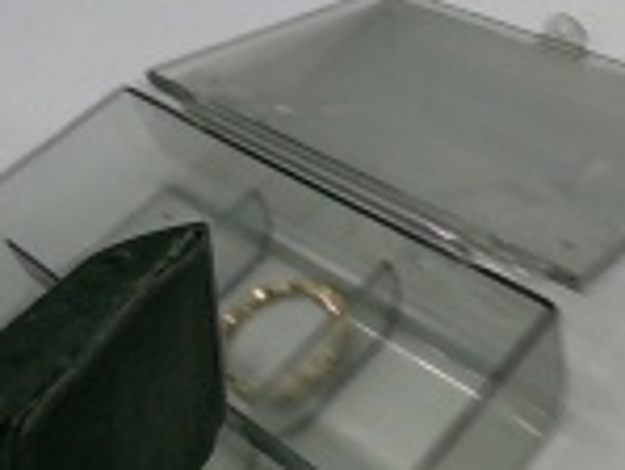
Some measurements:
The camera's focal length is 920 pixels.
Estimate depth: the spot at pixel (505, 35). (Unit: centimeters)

35.7 cm

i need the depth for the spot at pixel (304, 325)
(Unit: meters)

0.290 m

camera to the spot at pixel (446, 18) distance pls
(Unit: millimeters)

376 mm

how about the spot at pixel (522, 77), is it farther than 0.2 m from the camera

yes

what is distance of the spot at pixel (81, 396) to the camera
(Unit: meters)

0.073 m

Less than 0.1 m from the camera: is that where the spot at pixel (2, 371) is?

yes

